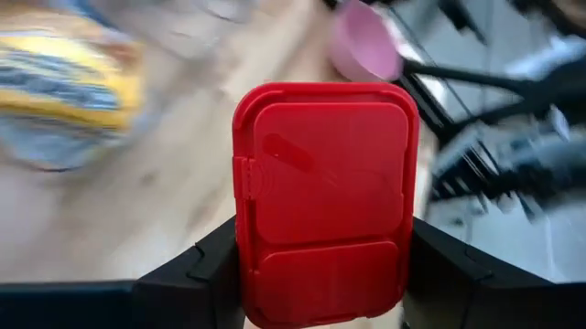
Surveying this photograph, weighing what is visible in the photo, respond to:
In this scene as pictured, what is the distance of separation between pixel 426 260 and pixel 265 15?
0.490 m

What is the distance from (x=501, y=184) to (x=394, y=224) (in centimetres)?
86.5

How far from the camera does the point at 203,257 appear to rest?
6.8cm

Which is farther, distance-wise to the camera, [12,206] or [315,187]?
[12,206]

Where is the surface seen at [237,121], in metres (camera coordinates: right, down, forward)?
(-0.014, -0.011, 0.069)

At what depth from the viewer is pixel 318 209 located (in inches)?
2.90

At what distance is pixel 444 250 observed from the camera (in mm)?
71

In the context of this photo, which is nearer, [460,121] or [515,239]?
[460,121]

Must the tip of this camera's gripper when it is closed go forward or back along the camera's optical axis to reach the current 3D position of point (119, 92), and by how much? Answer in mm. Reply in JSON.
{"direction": "forward", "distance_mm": 121}

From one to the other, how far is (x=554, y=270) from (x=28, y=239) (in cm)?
442.4

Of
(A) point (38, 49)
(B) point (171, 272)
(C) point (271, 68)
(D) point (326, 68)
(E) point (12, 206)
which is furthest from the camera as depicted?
(D) point (326, 68)

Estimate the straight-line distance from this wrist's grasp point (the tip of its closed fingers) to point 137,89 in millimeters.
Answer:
226

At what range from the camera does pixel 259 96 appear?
0.069 meters

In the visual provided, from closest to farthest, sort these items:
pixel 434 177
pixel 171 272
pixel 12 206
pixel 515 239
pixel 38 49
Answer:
1. pixel 171 272
2. pixel 38 49
3. pixel 12 206
4. pixel 434 177
5. pixel 515 239

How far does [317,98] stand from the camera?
7.1 cm

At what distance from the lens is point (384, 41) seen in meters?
0.562

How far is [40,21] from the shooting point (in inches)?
8.50

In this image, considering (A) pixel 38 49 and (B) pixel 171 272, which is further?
(A) pixel 38 49

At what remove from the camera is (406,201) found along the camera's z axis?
0.254 ft

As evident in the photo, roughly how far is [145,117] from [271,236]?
0.310 metres

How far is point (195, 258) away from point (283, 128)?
36mm

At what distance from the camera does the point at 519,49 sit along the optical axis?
3.559 m

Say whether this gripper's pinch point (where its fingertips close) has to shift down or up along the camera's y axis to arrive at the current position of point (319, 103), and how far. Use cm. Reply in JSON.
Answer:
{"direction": "up", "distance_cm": 3.4}

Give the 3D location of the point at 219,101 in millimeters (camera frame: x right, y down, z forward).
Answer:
(-100, -86, 389)

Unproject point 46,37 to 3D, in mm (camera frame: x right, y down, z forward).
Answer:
(-179, -93, 210)

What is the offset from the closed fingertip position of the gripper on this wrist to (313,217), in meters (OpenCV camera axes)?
(-0.006, -0.007, -0.036)

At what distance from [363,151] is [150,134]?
0.312 m
